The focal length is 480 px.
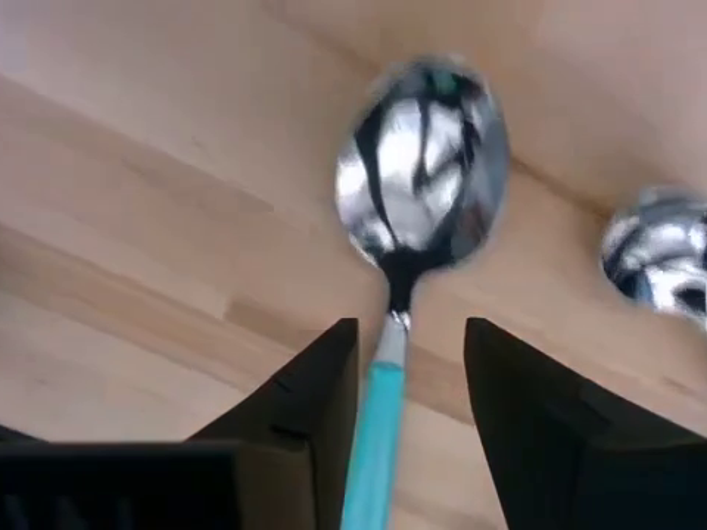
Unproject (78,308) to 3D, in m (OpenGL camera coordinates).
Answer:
(-0.087, -0.014, -0.156)

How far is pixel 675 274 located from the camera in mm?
109

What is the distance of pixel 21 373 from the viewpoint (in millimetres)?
178

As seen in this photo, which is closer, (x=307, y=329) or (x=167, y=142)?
(x=167, y=142)

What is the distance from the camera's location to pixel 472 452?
0.17 metres

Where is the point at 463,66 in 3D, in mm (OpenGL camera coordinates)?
(24, 42, -101)

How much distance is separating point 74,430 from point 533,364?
0.18m

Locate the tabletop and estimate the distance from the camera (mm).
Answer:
[84,192], 133 mm

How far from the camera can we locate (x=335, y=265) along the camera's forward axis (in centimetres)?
13.3

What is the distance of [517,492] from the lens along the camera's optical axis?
0.08 m

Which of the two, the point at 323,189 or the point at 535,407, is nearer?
the point at 535,407

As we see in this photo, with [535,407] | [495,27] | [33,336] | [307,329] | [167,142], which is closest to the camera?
[535,407]

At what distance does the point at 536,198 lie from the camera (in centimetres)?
11.3

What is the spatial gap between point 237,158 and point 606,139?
8.7 centimetres

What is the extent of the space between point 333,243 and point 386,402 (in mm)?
53

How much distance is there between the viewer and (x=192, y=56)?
0.11 meters

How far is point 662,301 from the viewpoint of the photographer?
115mm

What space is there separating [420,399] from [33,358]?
0.443 ft
